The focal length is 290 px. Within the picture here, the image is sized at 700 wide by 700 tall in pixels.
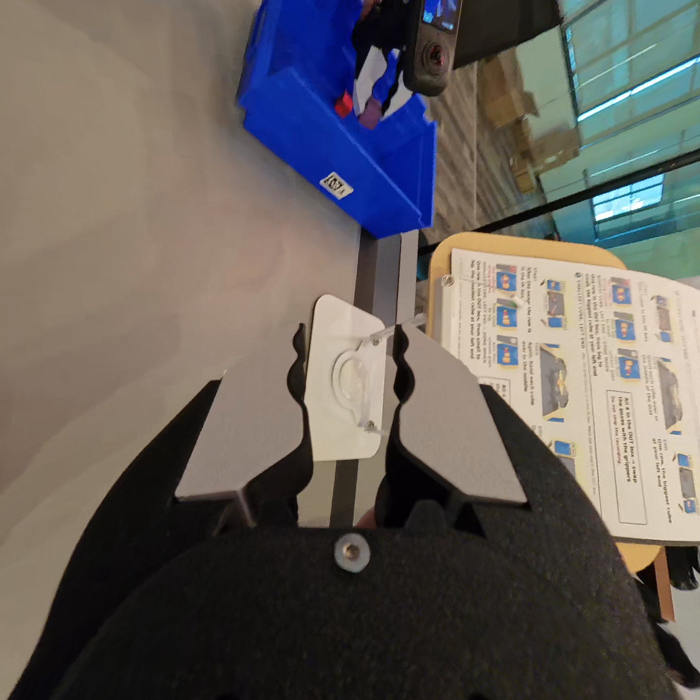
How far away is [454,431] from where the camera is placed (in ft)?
0.249

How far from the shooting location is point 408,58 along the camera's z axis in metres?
0.273

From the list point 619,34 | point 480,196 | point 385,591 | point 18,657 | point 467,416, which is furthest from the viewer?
point 619,34

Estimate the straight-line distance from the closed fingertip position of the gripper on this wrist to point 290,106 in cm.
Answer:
30.2

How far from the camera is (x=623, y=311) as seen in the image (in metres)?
0.331

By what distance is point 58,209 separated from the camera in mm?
225

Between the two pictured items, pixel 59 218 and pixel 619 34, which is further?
pixel 619 34

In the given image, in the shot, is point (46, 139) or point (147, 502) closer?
point (147, 502)

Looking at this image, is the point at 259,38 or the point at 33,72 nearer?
the point at 33,72

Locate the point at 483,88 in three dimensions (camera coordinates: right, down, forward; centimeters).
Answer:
(168.6, -331.5, 371.6)

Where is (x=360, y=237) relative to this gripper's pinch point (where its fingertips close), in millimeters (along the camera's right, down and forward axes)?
(18, -179, 354)

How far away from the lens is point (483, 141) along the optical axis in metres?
3.601

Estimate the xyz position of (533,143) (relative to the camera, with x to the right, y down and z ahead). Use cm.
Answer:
(297.0, -334.8, 475.2)

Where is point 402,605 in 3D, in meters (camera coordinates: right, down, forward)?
(0.008, 0.038, 0.043)

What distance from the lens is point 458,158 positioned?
294.3 cm

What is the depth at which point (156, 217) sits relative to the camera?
0.898ft

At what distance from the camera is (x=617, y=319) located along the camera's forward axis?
329 mm

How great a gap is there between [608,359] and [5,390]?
0.525 m

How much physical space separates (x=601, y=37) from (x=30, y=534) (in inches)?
265.39

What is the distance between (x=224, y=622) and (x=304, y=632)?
0.038ft

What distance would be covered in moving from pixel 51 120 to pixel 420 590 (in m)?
0.368

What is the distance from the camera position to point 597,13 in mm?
3742

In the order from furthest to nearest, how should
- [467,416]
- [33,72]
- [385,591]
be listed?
[33,72] > [467,416] > [385,591]

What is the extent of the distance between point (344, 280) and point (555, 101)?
6.240 meters

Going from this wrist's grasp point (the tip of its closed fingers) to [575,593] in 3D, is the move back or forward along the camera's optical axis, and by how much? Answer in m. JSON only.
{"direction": "back", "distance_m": 0.095}

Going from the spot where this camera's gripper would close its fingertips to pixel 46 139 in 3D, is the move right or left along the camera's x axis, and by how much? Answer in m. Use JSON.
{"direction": "left", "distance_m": 0.231}

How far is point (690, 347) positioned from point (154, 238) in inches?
23.31
